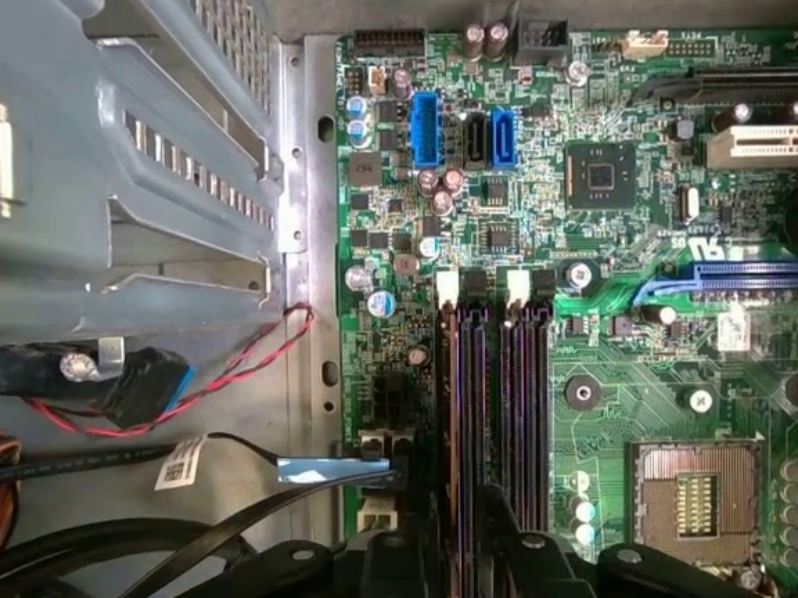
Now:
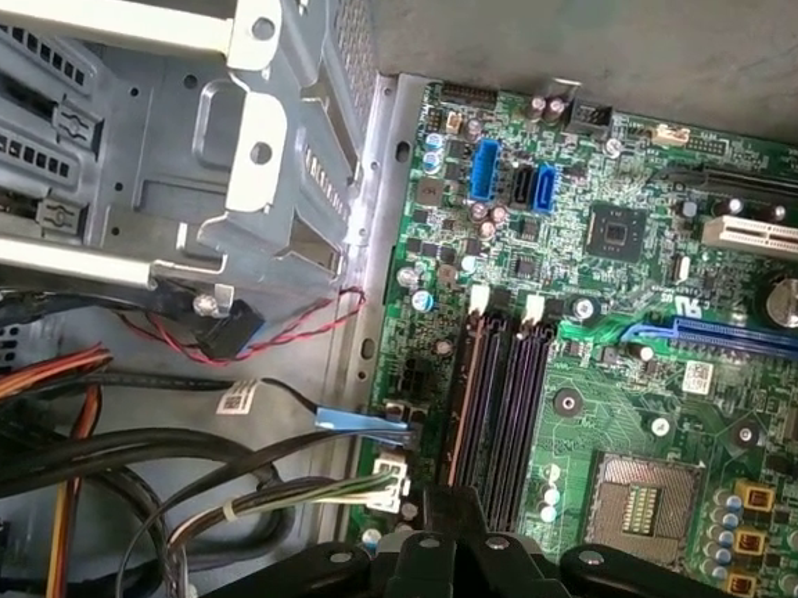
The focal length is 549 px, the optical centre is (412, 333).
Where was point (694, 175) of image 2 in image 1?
[685, 83]
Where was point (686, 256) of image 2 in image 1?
[692, 188]
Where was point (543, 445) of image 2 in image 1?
[563, 449]
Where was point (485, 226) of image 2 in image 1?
[439, 197]
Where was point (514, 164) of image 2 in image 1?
[461, 115]
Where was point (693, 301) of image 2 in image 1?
[711, 240]
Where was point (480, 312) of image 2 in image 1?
[452, 304]
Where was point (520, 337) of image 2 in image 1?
[508, 324]
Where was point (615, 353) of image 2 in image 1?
[629, 322]
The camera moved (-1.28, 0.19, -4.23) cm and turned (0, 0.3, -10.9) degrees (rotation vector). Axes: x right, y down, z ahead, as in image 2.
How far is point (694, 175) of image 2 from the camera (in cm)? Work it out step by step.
Same point in image 1: (685, 83)
Lens distortion: small
With the camera's turn undone = (685, 83) rotated by (0, -0.3, 10.9) degrees = (724, 139)
Shift in y = 139 - 175 = -36 px
Pixels from centre = 139 - 333 = -194 px
Depth = (focal length * move down - pixels from centre * move ahead) / shift = (549 * 0.19 - (-194) * (-4.23)) / (-36) = (104.31 - 820.62) / (-36) = -716.31 / (-36) = 19.9 cm
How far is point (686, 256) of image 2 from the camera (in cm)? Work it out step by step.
Same point in image 1: (692, 188)
Lens distortion: small
With the camera's turn undone = (692, 188) rotated by (0, -0.3, 10.9) degrees = (711, 244)
Shift in x = 711 - 686 = 25 px
Pixels from centre = 711 - 412 = 299 px
Depth = (focal length * move right - pixels from centre * move ahead) / shift = (549 * (-1.28) - 299 * (-4.23)) / 25 = (-702.72 - (-1264.77)) / 25 = 562.05 / 25 = 22.5 cm
